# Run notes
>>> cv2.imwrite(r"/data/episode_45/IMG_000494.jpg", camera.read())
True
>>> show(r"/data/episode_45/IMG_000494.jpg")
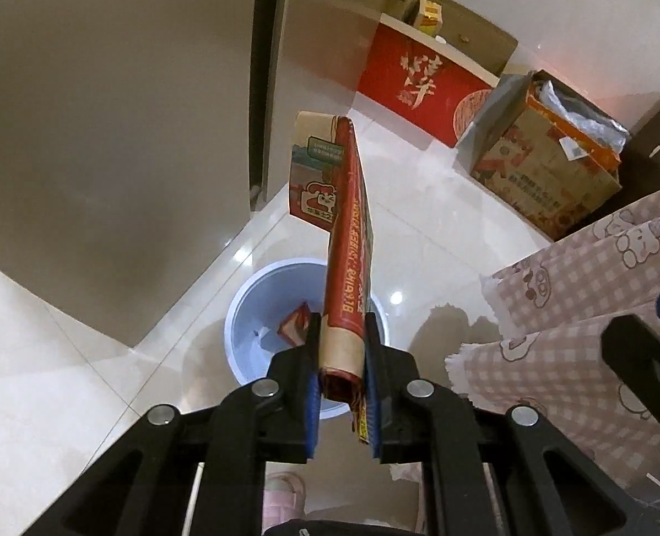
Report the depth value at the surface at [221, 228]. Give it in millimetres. The surface at [221, 228] sits about 677 millimetres away.
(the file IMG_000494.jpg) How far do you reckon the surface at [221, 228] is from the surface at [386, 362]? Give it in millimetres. Around 645 millimetres.
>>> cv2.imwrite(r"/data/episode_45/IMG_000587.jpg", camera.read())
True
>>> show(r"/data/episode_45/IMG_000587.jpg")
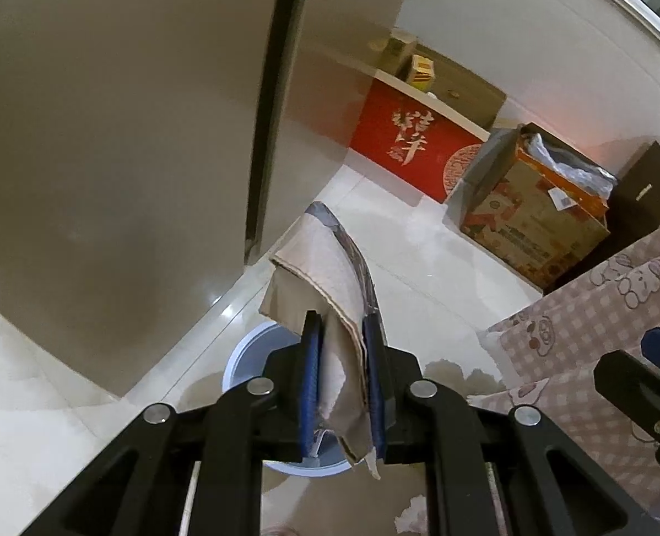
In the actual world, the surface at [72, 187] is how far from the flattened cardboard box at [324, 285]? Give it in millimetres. The distance is about 265 millimetres.
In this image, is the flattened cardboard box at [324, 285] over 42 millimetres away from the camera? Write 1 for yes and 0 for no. 1
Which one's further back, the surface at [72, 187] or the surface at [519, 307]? The surface at [519, 307], I'd say.
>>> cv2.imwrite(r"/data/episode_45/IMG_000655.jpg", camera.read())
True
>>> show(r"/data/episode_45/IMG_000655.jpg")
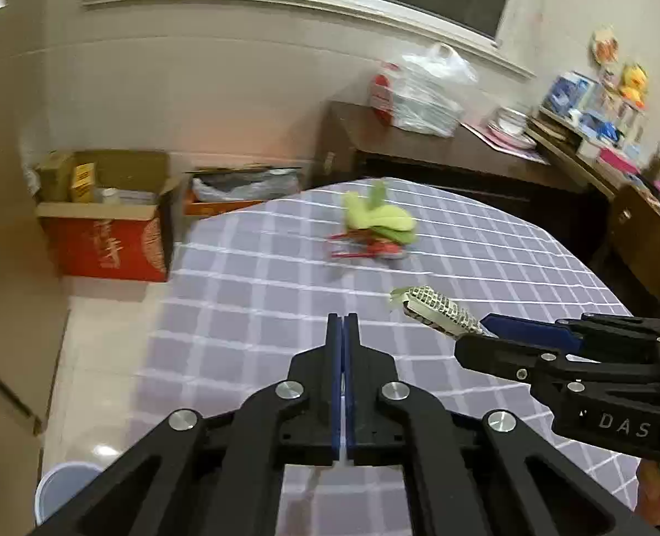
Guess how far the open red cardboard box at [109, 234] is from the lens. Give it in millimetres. Estimated at 915 millimetres.
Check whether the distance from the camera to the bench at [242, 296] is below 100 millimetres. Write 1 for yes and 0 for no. 0
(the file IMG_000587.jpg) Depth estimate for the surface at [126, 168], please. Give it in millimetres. 279 millimetres or so.
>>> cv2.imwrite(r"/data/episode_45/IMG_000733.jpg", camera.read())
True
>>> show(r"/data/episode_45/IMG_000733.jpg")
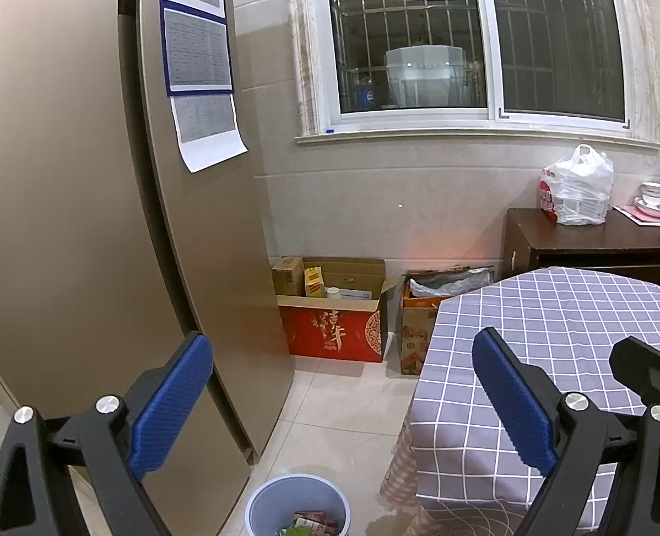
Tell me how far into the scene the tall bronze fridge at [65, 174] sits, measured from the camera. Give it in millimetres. Looks like 390 millimetres.
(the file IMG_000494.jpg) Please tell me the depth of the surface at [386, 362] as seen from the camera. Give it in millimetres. Close to 88 millimetres.
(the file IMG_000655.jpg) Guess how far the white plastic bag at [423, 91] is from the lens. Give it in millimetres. 826 millimetres from the camera.
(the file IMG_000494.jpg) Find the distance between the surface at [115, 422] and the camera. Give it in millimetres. Roughly 568 millimetres.
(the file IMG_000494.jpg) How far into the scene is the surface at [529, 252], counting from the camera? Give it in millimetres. Depth: 954 millimetres.
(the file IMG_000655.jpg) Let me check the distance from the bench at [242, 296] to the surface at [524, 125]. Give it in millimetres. Somewhere around 1278 millimetres.
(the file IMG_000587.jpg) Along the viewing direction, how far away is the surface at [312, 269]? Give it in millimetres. 108 millimetres, roughly.
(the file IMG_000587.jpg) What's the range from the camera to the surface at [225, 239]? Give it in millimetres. Roughly 597 millimetres from the viewpoint.
